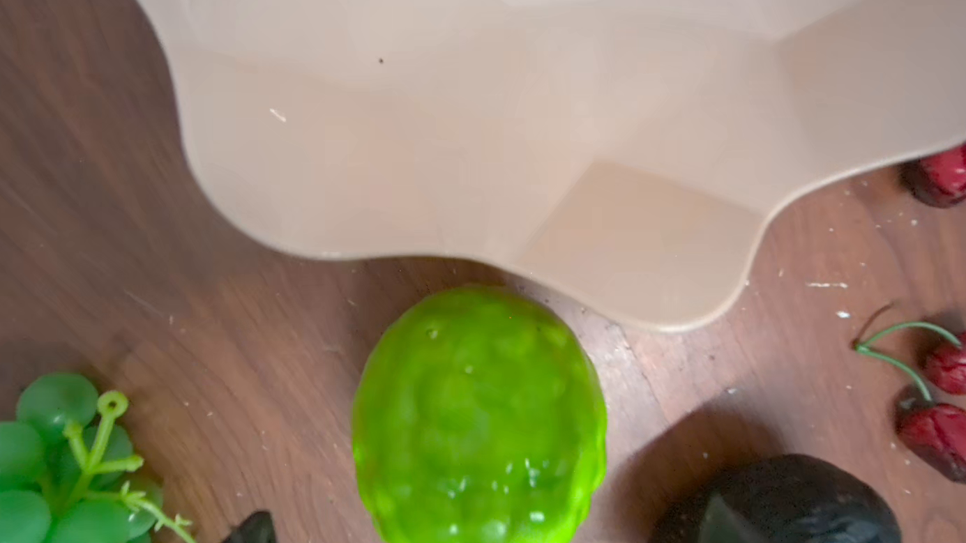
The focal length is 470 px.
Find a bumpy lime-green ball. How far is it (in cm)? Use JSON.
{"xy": [478, 401], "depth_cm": 11.5}
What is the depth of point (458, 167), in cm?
12.9
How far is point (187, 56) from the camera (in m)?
0.103
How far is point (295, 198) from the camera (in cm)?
10.3
